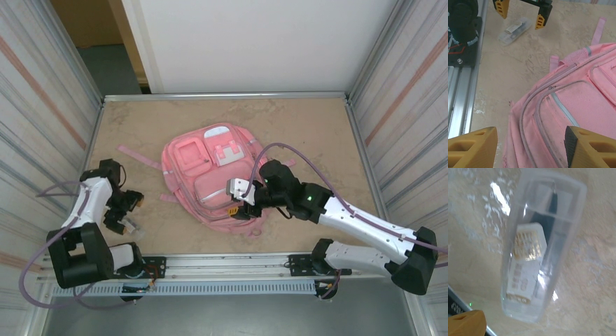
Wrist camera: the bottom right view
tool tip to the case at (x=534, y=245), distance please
0.048 meters
